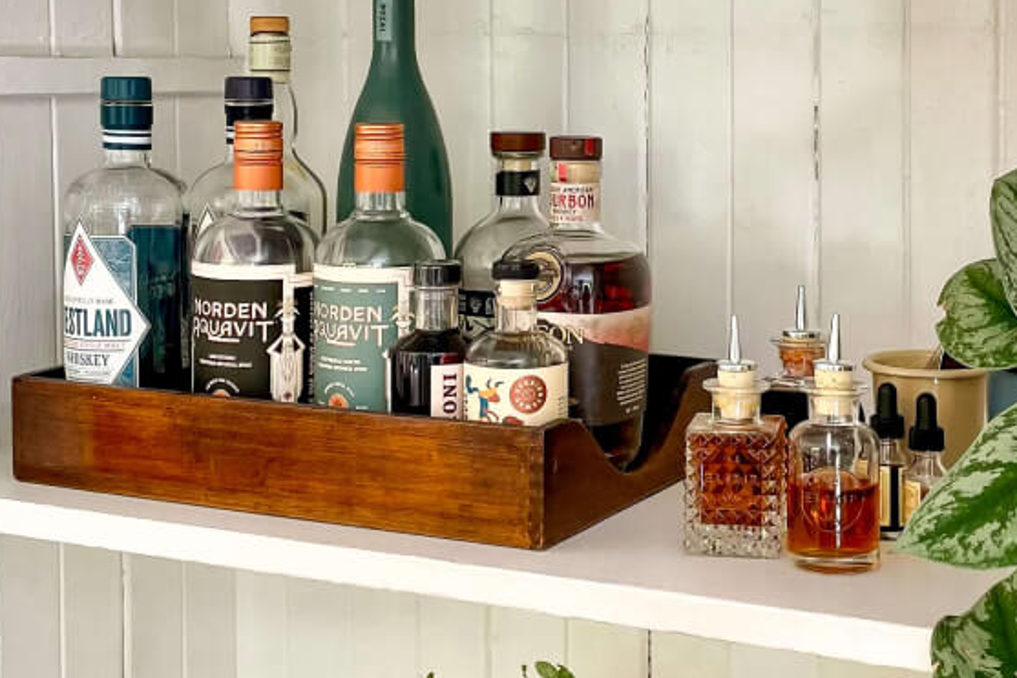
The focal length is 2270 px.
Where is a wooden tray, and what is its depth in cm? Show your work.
Location: (345, 459)
Edge pixels: (11, 444), (680, 474)
Size in the image = √((680 − 11)² + (474 − 444)²) = 670 px
Actual size ≈ 40.5 cm
Depth = focal length × actual size / size in the image = 2270 × 40.5 / 670 = 137.2 cm
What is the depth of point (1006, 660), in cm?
106.7
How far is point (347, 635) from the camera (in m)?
1.740
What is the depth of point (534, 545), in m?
1.294
